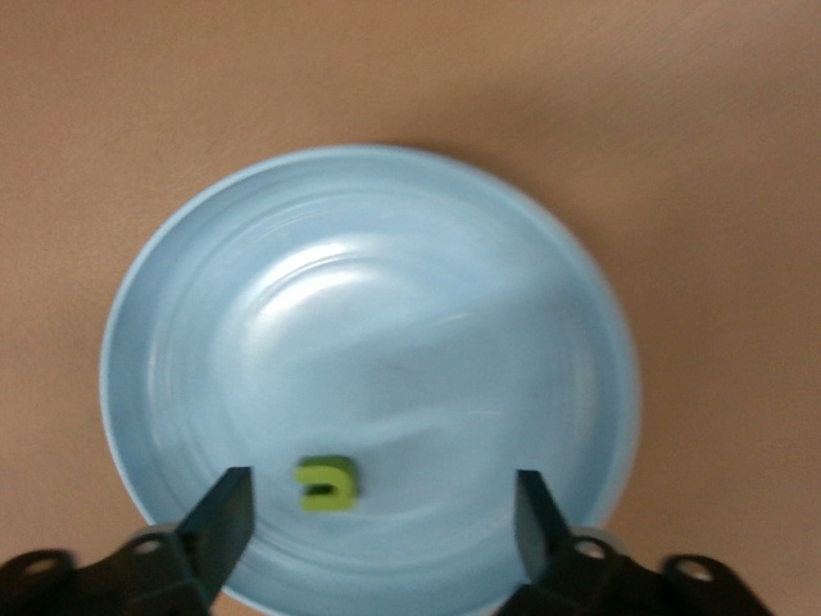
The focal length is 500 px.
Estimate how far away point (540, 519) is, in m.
0.122
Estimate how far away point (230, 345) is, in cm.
20.3
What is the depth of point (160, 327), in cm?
19.4
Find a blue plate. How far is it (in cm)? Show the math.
Location: (166, 321)
Edges: (100, 381), (635, 381)
Size in pixels = 635 − 100 = 535 px
Physical size ≈ 19.7 cm
Depth = focal length × physical size ÷ size in pixels = 500 × 19.7 ÷ 535 = 18.4 cm
